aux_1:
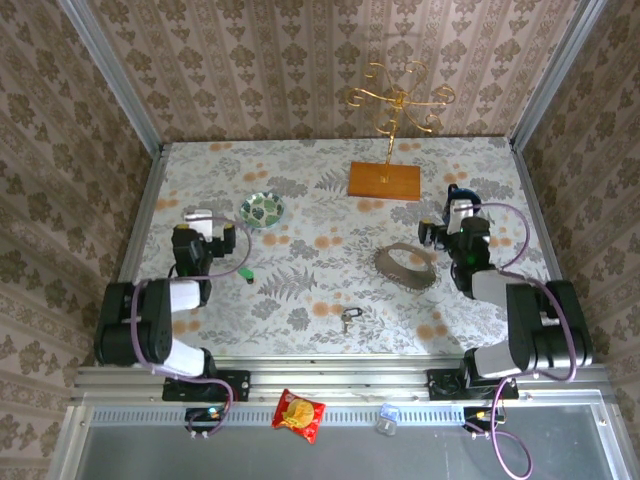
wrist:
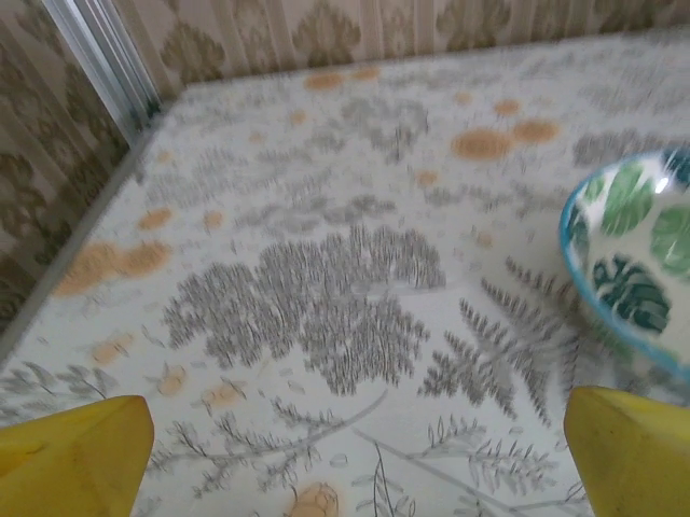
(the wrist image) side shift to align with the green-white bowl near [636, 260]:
right by 13.3 cm
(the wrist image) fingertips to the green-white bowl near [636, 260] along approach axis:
10.7 cm
